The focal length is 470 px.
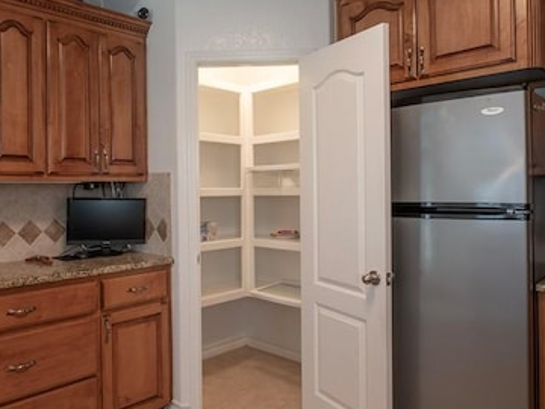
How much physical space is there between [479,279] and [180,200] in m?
1.51

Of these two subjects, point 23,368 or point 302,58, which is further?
point 302,58

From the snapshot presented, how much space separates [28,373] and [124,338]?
54cm

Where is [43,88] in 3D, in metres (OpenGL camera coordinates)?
(-1.23, 0.62, -2.33)

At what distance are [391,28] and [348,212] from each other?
3.13 feet

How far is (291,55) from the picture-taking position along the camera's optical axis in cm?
264

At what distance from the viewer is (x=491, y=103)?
2085 mm

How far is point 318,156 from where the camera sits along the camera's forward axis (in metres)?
2.46

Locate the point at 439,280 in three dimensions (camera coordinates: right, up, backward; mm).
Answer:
(713, -331, -2215)

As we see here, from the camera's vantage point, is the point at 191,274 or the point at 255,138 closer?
the point at 191,274

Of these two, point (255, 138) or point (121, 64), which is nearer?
point (121, 64)

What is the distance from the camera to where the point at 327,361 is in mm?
2481

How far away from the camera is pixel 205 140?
10.9ft

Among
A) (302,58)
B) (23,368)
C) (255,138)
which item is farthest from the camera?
(255,138)

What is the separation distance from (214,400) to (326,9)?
96.1 inches

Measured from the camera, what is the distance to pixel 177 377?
2.74 metres

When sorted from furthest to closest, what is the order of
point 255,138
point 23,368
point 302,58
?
point 255,138 → point 302,58 → point 23,368

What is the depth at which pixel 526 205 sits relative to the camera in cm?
204

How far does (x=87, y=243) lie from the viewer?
276 cm

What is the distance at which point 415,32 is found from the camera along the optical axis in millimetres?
2345

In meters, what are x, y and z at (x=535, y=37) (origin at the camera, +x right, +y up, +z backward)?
(1.06, 0.69, -2.09)

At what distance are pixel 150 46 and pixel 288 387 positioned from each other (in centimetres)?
242

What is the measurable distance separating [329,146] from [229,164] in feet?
5.29
